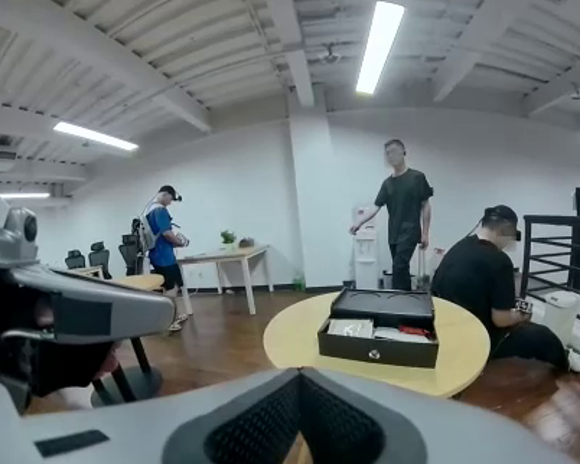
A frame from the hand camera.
Please report the distance between the lens and the spot at [419, 108]. 8.9 feet.
What depth would a depth sensor at the camera report for the spot at [165, 375]? 4.3 feet.
Guess how far the spot at [238, 118] is from the lens. 10.6 feet.
depth from camera for the spot at [387, 77] 8.5 feet.
Between the spot at [238, 118] and the spot at [419, 108], what's the distance? 8.7 feet.
